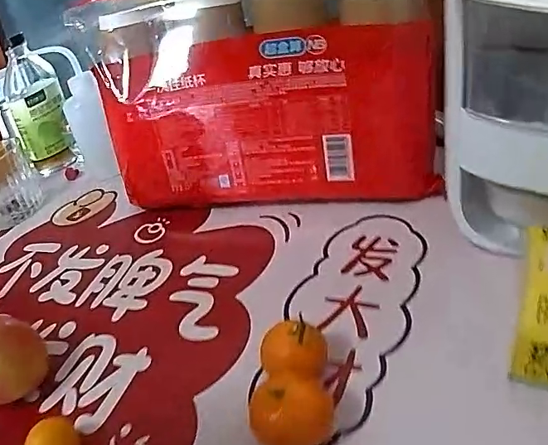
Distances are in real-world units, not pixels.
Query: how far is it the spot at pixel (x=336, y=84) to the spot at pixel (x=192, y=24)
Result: 12.6 cm.
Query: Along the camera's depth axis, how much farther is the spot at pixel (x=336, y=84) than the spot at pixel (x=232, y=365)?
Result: 6.9 cm.
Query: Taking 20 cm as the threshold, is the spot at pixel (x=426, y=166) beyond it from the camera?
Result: Yes.
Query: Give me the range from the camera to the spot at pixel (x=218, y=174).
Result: 44.4 cm.
